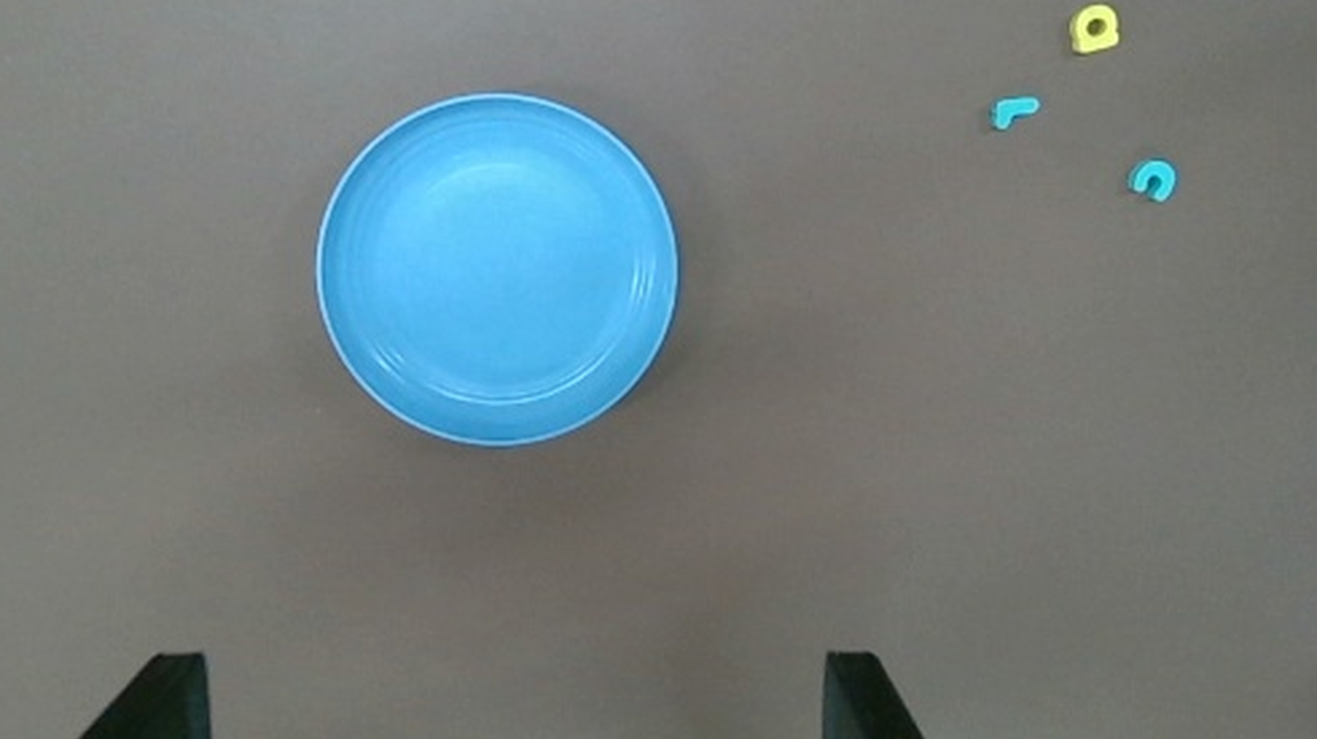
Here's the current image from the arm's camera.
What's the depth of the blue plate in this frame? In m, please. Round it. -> It's about 0.59 meters away.
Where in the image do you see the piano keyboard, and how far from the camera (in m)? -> This image doesn't seem to have a piano keyboard in it.
